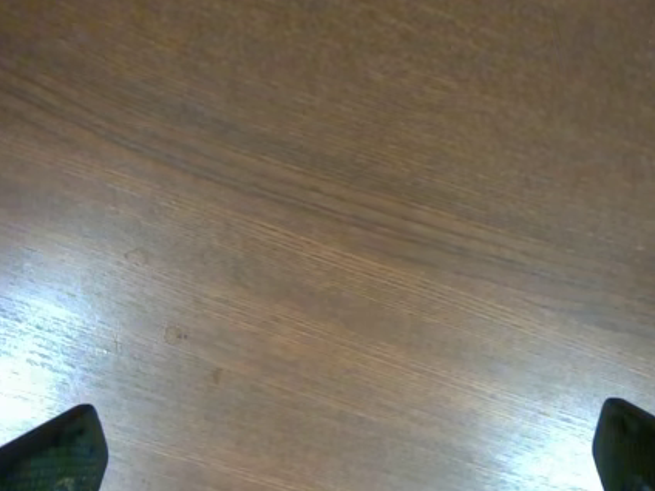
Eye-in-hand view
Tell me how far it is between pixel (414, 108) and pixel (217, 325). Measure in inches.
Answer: 6.6 inches
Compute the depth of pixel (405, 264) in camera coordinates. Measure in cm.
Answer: 28.0 centimetres
